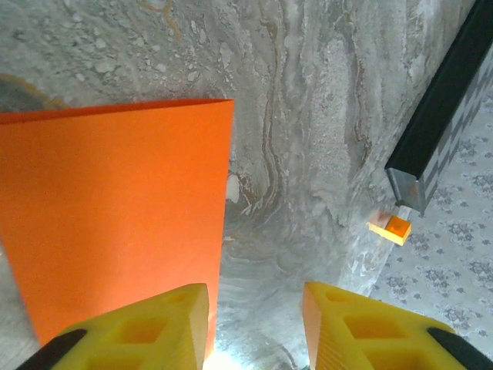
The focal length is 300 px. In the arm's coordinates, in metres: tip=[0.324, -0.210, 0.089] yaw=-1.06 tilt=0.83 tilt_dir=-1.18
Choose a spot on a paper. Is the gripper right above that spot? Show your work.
Paper: at (116, 216)
Where the gripper would land: (140, 211)
Error right in the picture ≈ -0.011 m
Error up in the picture ≈ 0.004 m
Picture right, in the arm's axes = (cos(yaw), sin(yaw)) = (cos(-1.06), sin(-1.06)) = (0.489, -0.872)
Picture up, in the arm's axes = (-sin(yaw), cos(yaw)) = (0.872, 0.489)
Move = error right * picture right + error up * picture up = -0.011 * (0.489, -0.872) + 0.004 * (0.872, 0.489) = (-0.002, 0.012) m
Goal = tip + move = (0.324, -0.210) + (-0.002, 0.012) = (0.322, -0.198) m
Length of the move = sqrt((-0.002)^2 + 0.012^2) = 0.012 m
Lined up (within 0.02 m)? 0.012 < 0.02, so yes
